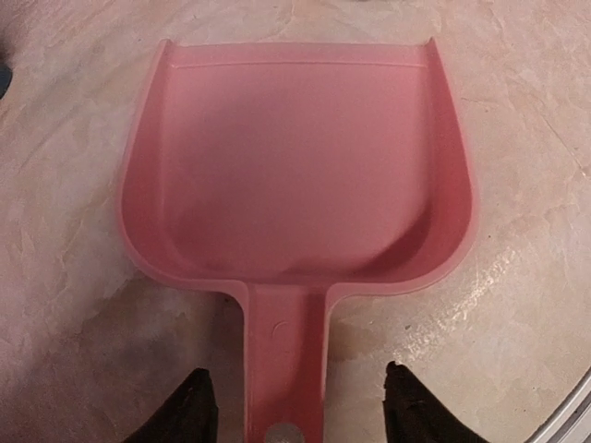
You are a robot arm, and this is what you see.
Say how far the tool tip is from the dustpan at pixel 298,179. [centimeters] Tell me briefly. -> 8 cm away.
